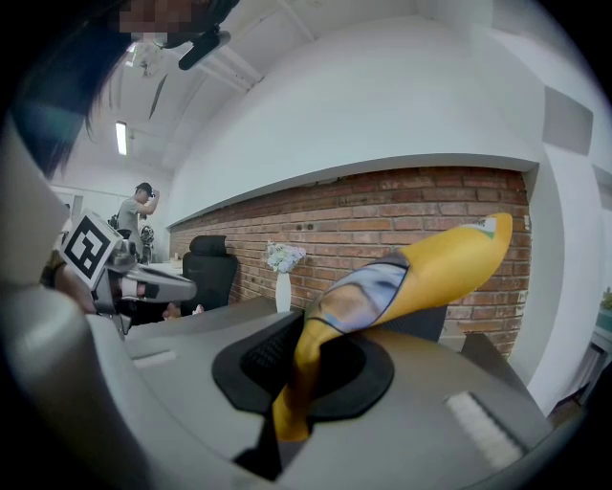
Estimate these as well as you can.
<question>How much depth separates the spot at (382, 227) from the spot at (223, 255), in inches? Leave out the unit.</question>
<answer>19.3</answer>
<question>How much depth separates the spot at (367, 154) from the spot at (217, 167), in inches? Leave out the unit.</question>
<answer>26.3</answer>
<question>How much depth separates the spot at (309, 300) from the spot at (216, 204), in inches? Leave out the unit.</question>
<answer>15.3</answer>
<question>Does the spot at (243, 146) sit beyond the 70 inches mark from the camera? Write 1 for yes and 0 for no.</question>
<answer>0</answer>
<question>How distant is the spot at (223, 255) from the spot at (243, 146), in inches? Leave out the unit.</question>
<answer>33.9</answer>
